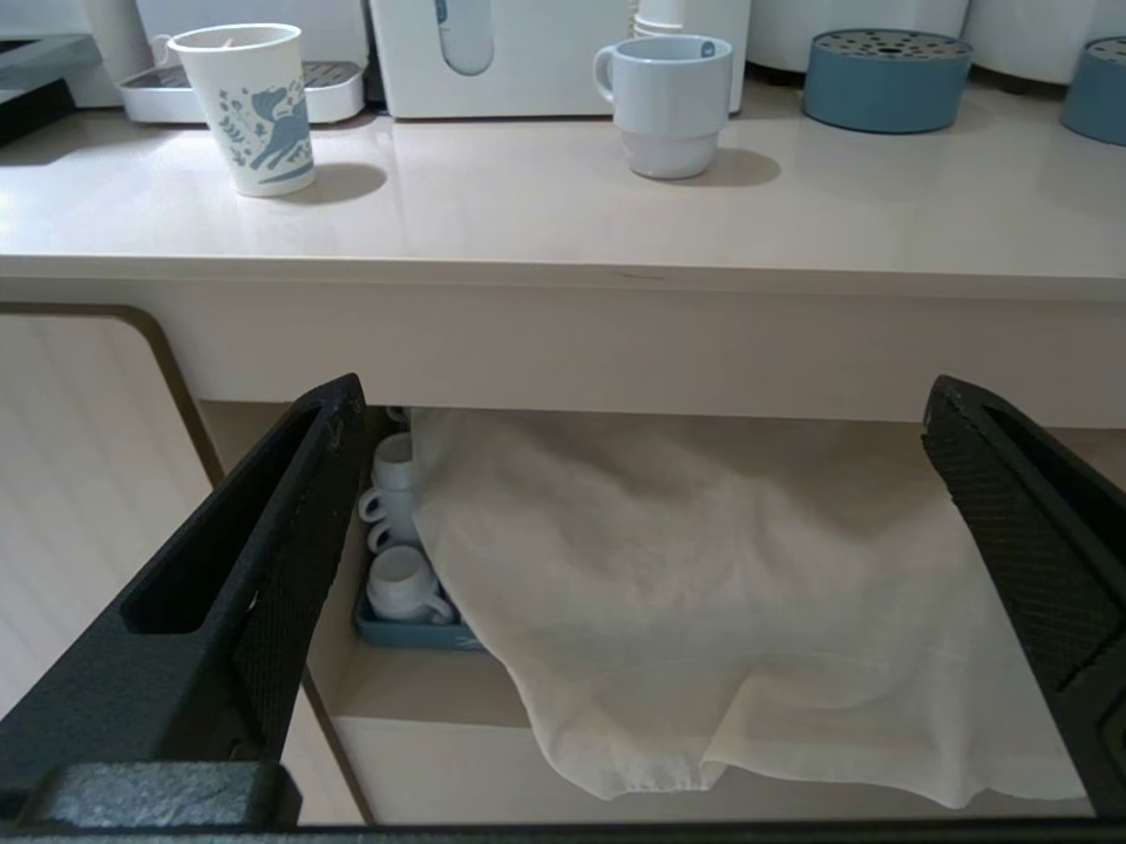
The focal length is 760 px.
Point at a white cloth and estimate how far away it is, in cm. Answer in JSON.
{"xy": [717, 578], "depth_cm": 70.2}
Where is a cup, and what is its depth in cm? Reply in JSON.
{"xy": [664, 74], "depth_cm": 45.6}
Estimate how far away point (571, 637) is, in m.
0.74
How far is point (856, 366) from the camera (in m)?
0.44
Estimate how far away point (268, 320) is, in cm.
45.0
